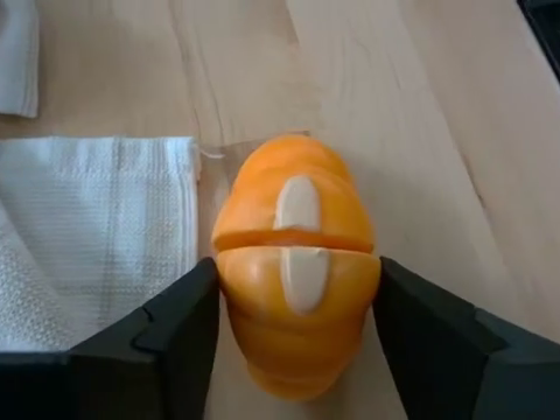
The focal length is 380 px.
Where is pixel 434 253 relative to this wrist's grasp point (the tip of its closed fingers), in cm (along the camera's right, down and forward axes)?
(4.4, -0.6, 1.6)

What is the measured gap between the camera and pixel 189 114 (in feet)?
0.431

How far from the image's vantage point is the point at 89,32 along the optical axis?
0.449ft

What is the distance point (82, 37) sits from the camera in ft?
0.446

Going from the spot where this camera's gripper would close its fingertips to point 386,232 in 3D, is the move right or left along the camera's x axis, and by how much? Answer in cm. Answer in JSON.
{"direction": "right", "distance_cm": 2.9}

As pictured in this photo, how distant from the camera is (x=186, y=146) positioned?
12.2 centimetres

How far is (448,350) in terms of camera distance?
0.228 feet

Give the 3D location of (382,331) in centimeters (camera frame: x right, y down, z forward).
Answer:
(2.6, 3.1, 9.7)

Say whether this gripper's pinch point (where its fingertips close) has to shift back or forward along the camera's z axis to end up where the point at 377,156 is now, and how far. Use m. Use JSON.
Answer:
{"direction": "forward", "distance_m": 0.024}

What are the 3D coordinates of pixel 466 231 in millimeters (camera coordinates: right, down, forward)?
(63, 7, 129)

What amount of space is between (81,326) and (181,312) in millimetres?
44

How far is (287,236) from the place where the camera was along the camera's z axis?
0.090 m

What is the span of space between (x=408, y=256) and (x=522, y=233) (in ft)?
0.138

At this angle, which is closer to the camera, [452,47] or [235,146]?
[235,146]

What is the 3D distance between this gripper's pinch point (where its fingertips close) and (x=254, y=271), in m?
0.025

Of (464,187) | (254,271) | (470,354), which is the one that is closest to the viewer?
(470,354)

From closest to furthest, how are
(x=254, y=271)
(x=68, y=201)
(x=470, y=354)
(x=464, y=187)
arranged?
(x=470, y=354)
(x=254, y=271)
(x=68, y=201)
(x=464, y=187)

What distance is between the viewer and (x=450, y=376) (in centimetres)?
6.9

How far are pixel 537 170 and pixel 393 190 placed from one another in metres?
0.056

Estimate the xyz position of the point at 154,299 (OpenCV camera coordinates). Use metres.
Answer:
(-0.026, 0.018, 0.077)

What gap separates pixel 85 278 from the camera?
0.103 metres

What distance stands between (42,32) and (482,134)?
0.166 metres

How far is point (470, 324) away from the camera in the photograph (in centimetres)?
6.9

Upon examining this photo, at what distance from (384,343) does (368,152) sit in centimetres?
6.6

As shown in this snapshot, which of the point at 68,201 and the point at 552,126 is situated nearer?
the point at 68,201

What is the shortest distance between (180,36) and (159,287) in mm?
93

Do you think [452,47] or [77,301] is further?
[452,47]
